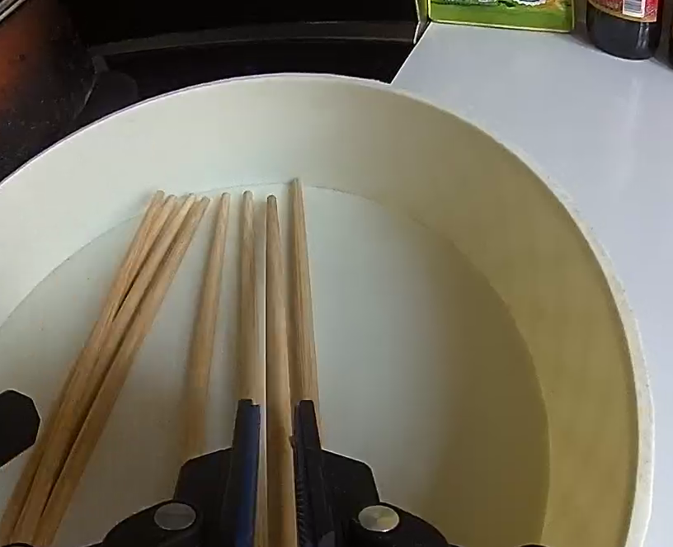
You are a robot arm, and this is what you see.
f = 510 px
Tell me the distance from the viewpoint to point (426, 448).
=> 155 millimeters
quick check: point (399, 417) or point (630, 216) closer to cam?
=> point (399, 417)
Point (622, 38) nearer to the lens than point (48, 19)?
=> no
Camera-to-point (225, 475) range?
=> 88 millimeters
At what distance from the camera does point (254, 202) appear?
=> 241 millimeters
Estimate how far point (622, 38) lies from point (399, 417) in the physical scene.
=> 339 millimeters
